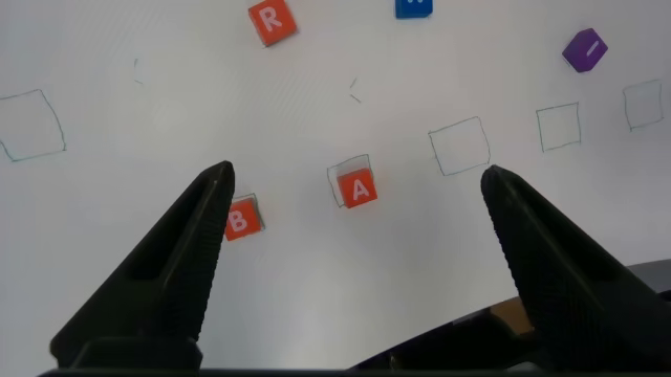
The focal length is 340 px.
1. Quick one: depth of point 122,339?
approx. 0.064 metres
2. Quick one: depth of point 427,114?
approx. 0.329 metres
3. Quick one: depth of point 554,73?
approx. 0.349 metres
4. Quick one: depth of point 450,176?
approx. 0.344 metres
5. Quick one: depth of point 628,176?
approx. 0.387 metres
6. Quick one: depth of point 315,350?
approx. 0.344 metres
